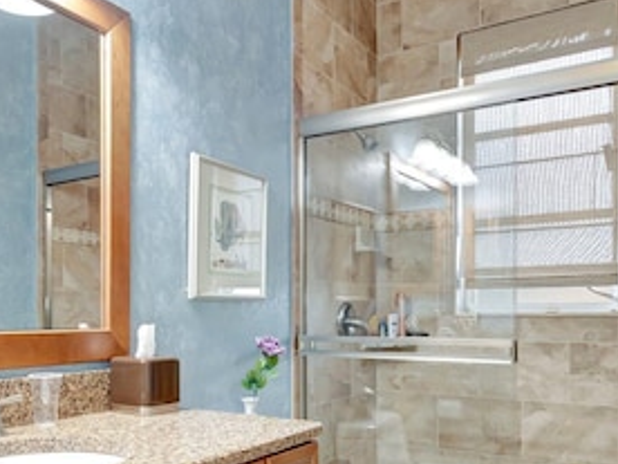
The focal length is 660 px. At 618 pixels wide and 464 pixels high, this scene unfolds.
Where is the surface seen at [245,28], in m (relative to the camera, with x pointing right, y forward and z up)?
(-0.22, 2.31, 0.66)

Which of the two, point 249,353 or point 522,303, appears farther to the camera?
point 522,303

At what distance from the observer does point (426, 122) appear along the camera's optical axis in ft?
8.16

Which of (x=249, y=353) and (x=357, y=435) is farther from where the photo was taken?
(x=357, y=435)

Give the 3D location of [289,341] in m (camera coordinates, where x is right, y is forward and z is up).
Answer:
(-0.08, 2.45, -0.41)

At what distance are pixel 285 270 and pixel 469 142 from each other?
785 millimetres

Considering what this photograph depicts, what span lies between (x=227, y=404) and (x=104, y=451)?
85cm

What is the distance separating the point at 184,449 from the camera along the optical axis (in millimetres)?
1155

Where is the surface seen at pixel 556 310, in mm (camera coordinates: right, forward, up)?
(925, 2610, -310)

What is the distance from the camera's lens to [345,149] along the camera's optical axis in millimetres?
2625

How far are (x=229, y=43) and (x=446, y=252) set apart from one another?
1.07m

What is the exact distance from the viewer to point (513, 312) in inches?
98.5

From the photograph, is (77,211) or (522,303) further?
(522,303)

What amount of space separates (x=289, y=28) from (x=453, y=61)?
0.92 meters

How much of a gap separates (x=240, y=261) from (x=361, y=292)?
637mm

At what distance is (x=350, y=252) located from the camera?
2.64m

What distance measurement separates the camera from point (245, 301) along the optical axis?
7.19ft

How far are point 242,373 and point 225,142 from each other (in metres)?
0.75

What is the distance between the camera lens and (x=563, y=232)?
2551 millimetres

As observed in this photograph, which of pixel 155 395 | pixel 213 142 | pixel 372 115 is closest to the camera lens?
pixel 155 395

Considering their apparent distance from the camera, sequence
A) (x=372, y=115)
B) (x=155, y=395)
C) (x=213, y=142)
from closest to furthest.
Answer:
1. (x=155, y=395)
2. (x=213, y=142)
3. (x=372, y=115)

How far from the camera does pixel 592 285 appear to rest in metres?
2.59

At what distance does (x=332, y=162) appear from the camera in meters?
2.64
